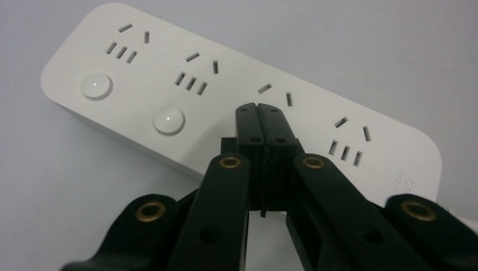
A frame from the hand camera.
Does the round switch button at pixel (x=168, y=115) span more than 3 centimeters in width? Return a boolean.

false

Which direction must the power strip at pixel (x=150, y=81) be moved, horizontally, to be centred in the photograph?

right

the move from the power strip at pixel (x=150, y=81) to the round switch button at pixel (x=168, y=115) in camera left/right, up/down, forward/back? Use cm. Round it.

right by 1 / down by 2 / back by 1

